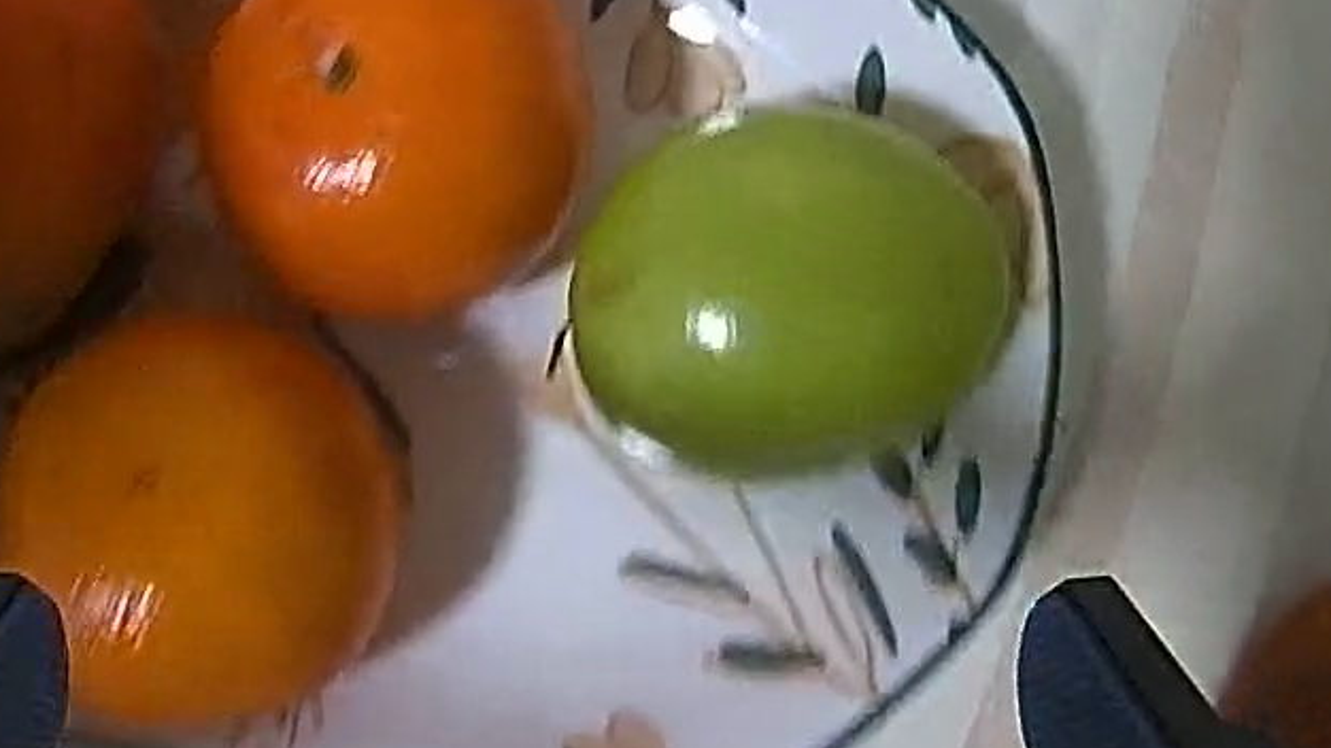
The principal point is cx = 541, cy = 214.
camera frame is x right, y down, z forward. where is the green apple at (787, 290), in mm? (32, 7, 167)
